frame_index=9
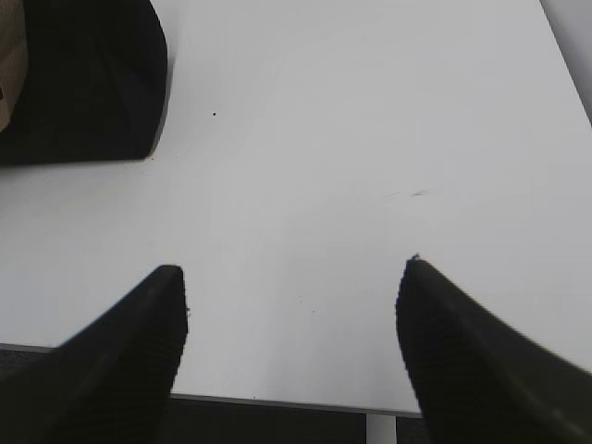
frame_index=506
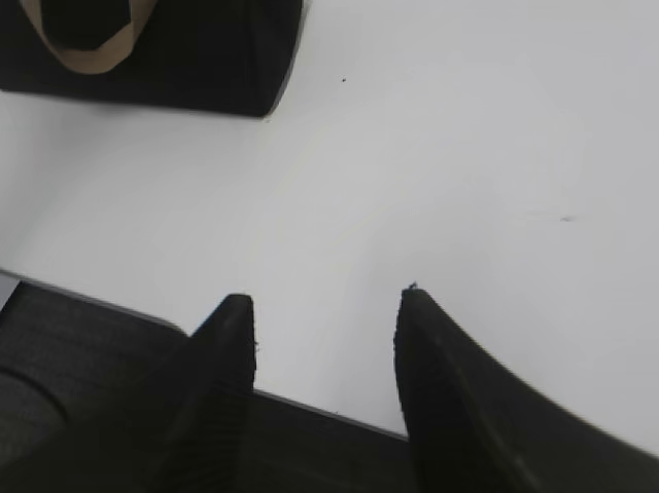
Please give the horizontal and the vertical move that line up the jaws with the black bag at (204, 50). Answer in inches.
Left: 3.3 inches; up: 1.5 inches
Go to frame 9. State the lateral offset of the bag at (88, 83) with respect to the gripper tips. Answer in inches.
Left: 6.2 inches
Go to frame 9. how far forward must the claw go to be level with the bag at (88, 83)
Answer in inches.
About 10.8 inches
